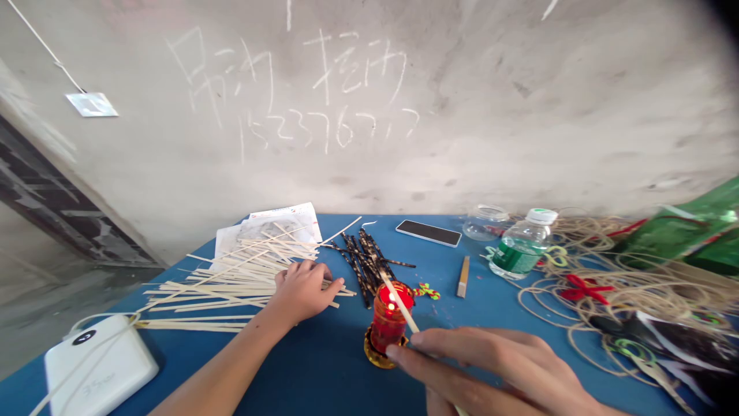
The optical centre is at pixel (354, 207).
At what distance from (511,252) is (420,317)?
8.79 inches

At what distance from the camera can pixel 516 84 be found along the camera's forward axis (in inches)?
16.52

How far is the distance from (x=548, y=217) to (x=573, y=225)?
13.80 inches

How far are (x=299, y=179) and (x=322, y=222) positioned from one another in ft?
0.71

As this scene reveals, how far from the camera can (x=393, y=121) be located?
0.49 meters

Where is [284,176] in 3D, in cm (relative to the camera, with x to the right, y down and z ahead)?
(-24.3, -14.2, 62.9)

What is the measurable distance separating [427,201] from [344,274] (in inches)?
17.31

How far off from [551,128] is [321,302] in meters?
0.75

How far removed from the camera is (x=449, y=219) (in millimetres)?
601

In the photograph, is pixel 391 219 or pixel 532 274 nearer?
pixel 532 274

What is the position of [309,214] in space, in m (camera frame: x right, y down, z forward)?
(-0.164, 0.034, 0.663)

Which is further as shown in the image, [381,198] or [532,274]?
[381,198]

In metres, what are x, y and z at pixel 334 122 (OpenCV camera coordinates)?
(-0.054, -0.318, 0.508)

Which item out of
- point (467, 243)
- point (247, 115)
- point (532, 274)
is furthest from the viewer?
point (247, 115)

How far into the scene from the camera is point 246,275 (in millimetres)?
370

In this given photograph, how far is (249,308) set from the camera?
1.001 feet

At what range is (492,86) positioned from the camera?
423 mm

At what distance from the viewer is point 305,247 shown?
465 mm

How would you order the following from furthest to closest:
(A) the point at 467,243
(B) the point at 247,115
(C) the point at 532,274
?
(B) the point at 247,115, (A) the point at 467,243, (C) the point at 532,274

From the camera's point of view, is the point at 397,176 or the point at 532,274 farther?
the point at 397,176

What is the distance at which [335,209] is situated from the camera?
2.279 ft

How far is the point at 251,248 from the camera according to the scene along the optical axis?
0.47 meters

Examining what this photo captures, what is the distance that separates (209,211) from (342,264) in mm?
671
